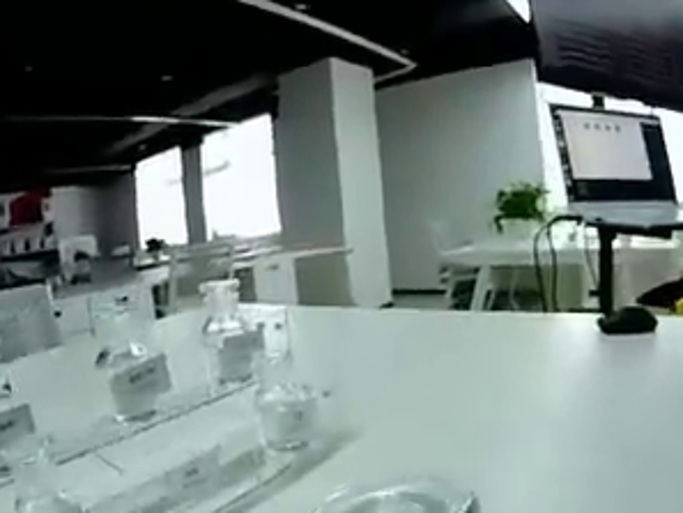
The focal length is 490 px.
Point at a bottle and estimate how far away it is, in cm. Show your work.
Pixel: (231, 339)
Edges: (221, 281), (241, 383)
Size in the image = sqrt((241 - 221)**2 + (383 - 281)**2) = 104 px
Physical size ~ 9.3 cm
Depth = focal length * physical size / size in the image = 490 * 9.3 / 104 = 43.8 cm
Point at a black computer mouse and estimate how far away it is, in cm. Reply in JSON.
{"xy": [635, 320], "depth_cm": 69.2}
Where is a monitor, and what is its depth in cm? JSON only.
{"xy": [615, 150], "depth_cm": 98.0}
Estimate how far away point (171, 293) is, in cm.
251.5
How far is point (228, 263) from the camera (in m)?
2.811
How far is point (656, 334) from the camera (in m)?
0.673
